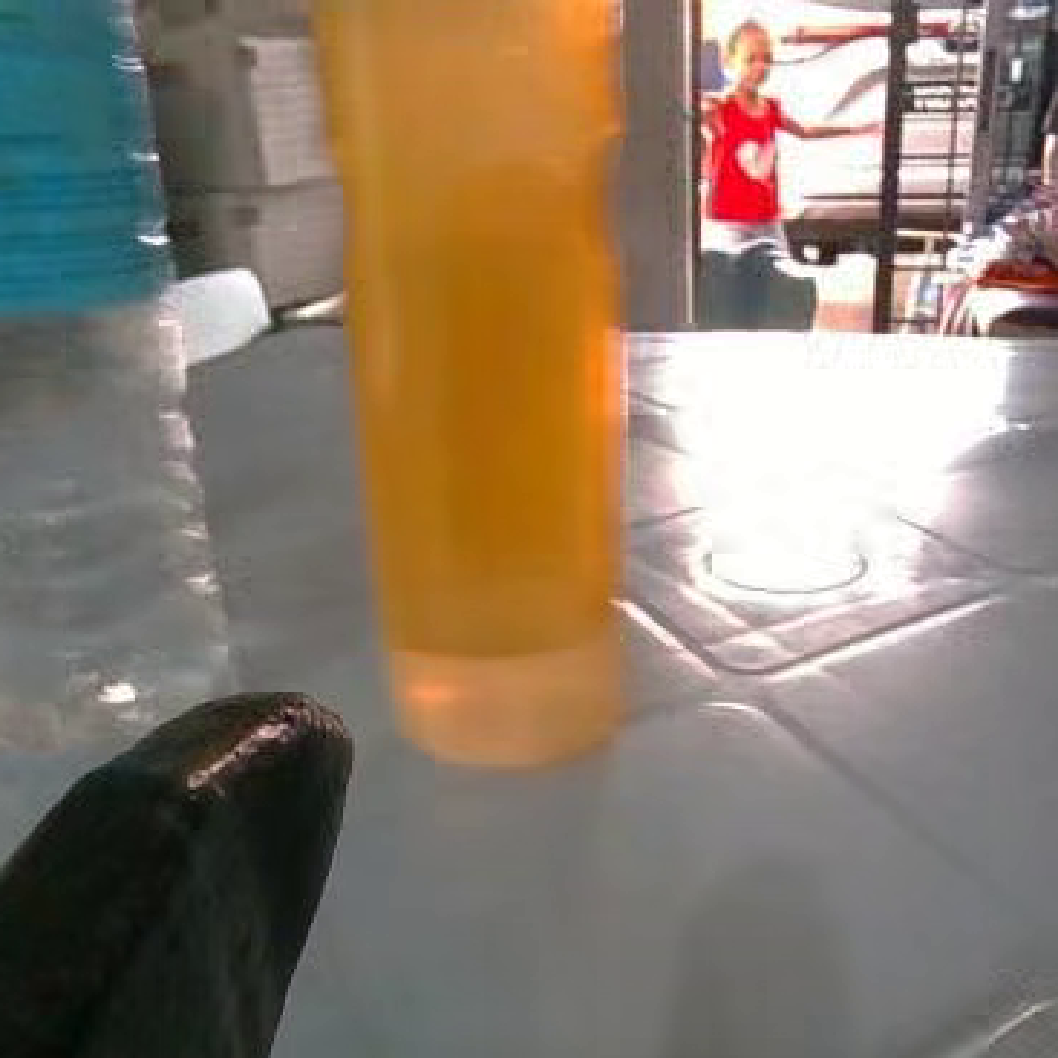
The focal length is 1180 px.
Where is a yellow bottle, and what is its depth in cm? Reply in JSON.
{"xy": [477, 116], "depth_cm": 20.3}
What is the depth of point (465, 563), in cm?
23.5
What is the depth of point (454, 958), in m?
0.194
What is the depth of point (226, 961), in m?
0.076
